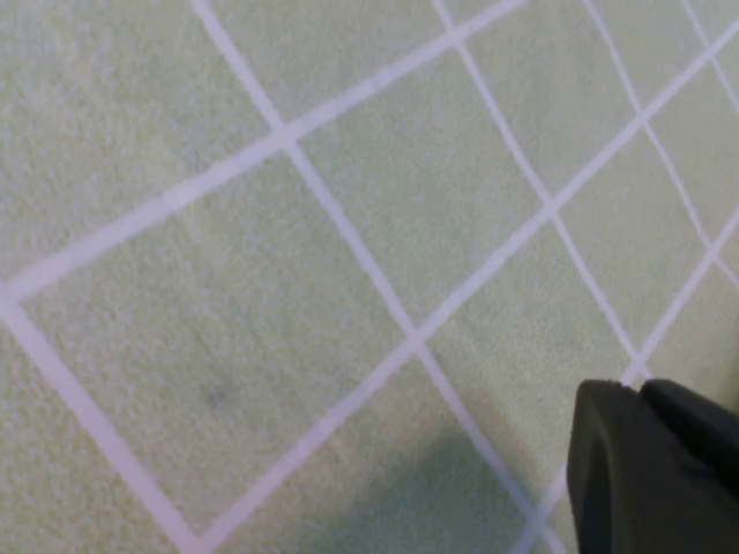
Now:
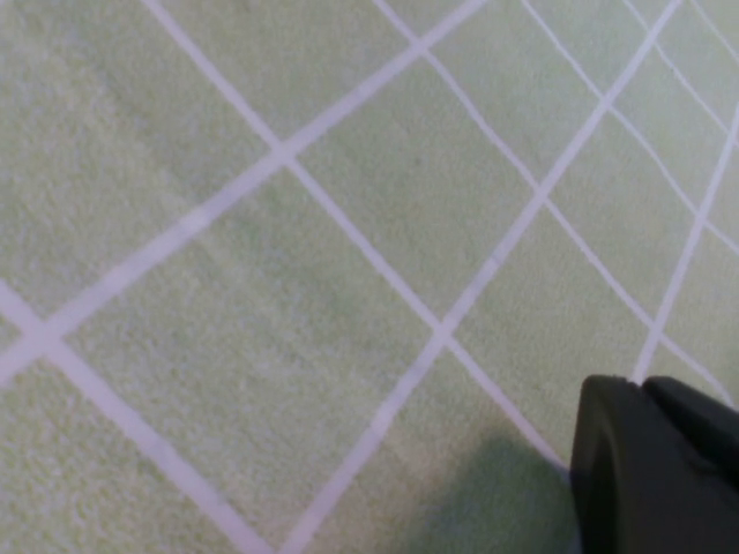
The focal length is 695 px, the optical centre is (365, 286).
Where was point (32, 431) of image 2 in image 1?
out of view
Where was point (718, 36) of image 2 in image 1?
out of view
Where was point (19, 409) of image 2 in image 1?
out of view
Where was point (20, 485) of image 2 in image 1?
out of view
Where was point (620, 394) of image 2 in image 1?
on the gripper
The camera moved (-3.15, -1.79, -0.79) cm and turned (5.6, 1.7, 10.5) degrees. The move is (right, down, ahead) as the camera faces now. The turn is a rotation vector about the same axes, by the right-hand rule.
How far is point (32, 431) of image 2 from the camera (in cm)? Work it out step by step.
Match in image 1: out of view, so can't triangulate
Depth by eye ≈ 7.7 cm
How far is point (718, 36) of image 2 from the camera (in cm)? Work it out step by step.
Match in image 1: out of view, so can't triangulate
Depth by eye ≈ 23.7 cm
